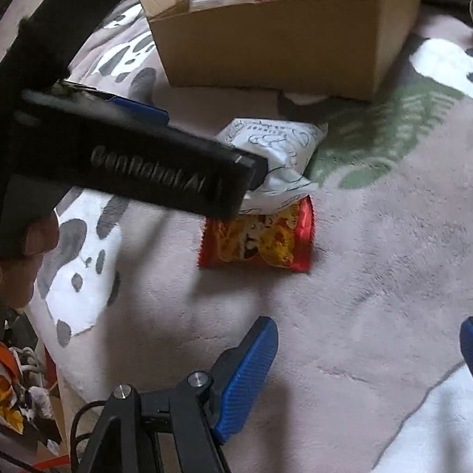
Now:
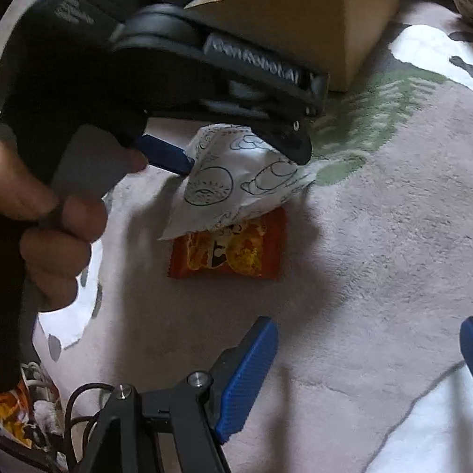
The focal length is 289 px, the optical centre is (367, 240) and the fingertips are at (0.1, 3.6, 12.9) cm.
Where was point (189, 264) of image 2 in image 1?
[219, 254]
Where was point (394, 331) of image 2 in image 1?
[413, 325]
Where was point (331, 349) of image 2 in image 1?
[355, 340]
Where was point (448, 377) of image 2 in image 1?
[459, 370]
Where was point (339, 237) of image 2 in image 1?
[365, 238]
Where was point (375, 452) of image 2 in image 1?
[392, 437]
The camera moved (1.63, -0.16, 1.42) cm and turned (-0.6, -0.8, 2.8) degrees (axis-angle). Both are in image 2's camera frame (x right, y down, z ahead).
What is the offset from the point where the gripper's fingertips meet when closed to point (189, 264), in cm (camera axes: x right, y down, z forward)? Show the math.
Match in image 1: (219, 254)
Lens distortion: too large to triangulate
Depth by eye ≈ 14.9 cm
Right of the camera ≈ -10.7 cm
Down from the camera ≈ 1.4 cm
Offset = (right, down, depth) − fingertips = (-10.7, 1.4, 14.9) − (0.1, 3.6, 12.9) = (-10.8, -2.2, 2.0) cm
Between the fingers? no
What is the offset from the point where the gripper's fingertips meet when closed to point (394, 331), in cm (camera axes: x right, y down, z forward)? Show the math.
Match in image 1: (413, 325)
Lens distortion: small
Without the rotation = (413, 325) rotated by (0.6, 0.8, -2.8) degrees = (421, 319)
Disparity in x = 421 − 394 = 27 px
Pixels from centre = 421 − 367 = 54 px
Depth = (focal length × move right − pixels from centre × move ahead) / disparity = (289 × 1.63 − 54 × 1.42) / 27 = (471.07 − 76.68) / 27 = 394.39 / 27 = 14.6 cm
Right of the camera = (x − centre x) × depth / focal length = (394 − 367) × 14.6 / 289 = 1.4 cm
Down from the camera = (y − centre y) × depth / focal length = (331 − 240) × 14.6 / 289 = 4.6 cm
Offset = (right, down, depth) − fingertips = (1.4, 4.6, 14.6) − (0.1, 3.6, 12.9) = (1.3, 1.0, 1.7) cm
Between the fingers? maybe
